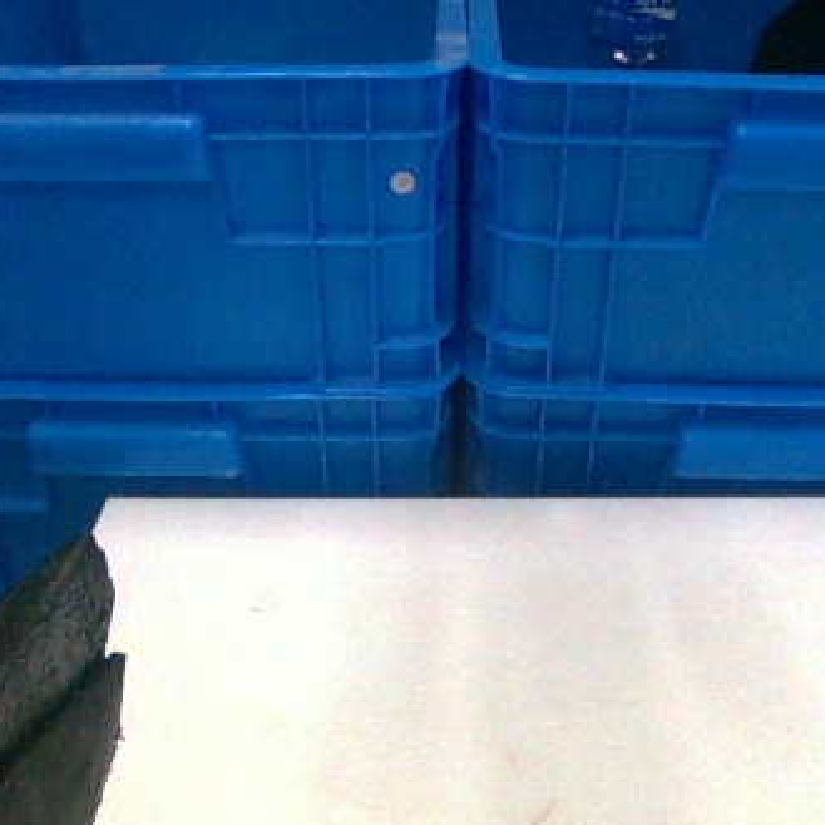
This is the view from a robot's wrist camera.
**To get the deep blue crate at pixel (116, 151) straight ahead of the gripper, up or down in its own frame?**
down

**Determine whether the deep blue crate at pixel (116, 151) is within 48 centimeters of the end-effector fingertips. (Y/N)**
Y

